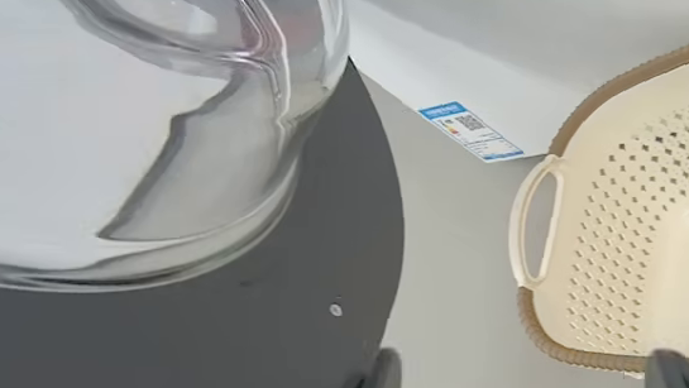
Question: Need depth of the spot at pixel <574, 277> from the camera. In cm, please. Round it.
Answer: I'd estimate 44 cm.

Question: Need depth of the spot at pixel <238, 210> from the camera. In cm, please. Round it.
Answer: I'd estimate 29 cm.

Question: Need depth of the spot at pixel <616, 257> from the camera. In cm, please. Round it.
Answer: I'd estimate 48 cm.

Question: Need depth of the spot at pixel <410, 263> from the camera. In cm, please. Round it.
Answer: I'd estimate 80 cm.

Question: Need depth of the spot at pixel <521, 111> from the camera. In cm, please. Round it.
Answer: I'd estimate 60 cm.

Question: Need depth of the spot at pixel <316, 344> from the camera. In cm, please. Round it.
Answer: I'd estimate 30 cm.

